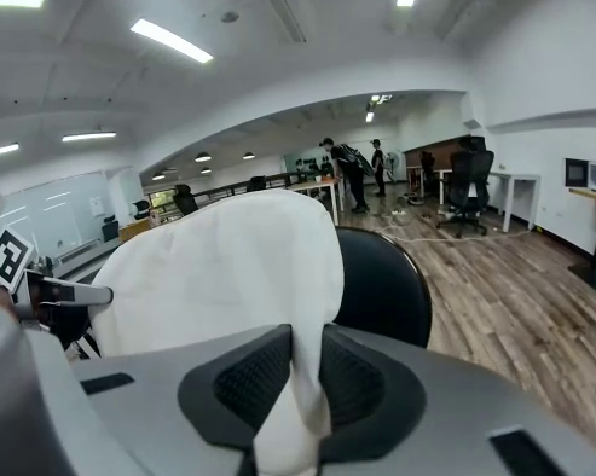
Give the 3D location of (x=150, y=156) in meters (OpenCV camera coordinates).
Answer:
(-2.931, -1.602, 2.895)

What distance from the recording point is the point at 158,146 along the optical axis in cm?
277.1

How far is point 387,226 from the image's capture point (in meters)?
2.05

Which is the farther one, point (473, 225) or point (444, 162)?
point (444, 162)

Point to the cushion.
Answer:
(229, 270)

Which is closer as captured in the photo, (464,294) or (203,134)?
(464,294)

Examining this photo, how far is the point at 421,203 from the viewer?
101.40 inches

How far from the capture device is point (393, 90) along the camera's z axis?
66.89 inches

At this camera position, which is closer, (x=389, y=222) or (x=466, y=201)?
(x=466, y=201)

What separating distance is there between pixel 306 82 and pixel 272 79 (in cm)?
47.9

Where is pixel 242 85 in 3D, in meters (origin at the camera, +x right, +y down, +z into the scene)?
(-0.814, -2.171, 2.098)

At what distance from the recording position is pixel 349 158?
243.1 centimetres

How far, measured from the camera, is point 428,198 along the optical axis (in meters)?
2.78

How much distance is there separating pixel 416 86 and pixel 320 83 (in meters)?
1.21

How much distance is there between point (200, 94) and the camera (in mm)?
2251

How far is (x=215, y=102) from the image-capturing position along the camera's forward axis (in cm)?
226.6

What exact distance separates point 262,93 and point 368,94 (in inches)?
54.94

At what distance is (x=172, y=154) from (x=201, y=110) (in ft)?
3.23
